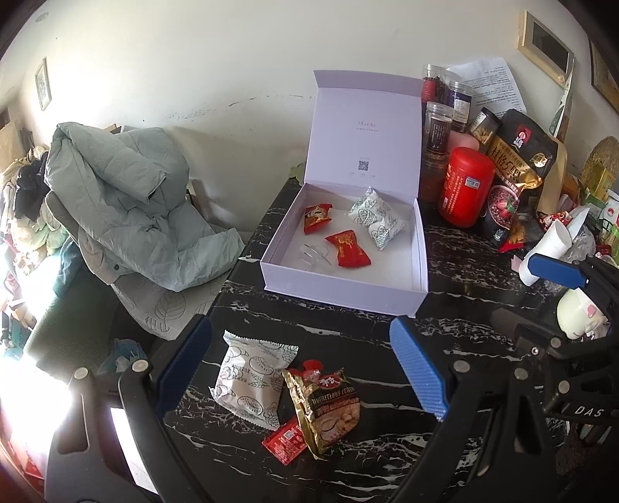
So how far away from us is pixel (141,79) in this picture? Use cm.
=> Around 56.4 centimeters.
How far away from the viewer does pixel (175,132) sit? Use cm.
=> Approximately 71.3 centimeters.
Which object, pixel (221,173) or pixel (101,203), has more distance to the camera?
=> Looks like pixel (221,173).
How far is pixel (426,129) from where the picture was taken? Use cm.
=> Around 39.8 centimeters.
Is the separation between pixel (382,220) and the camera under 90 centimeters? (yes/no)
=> yes
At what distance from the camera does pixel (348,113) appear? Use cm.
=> Depth: 42.4 centimeters.
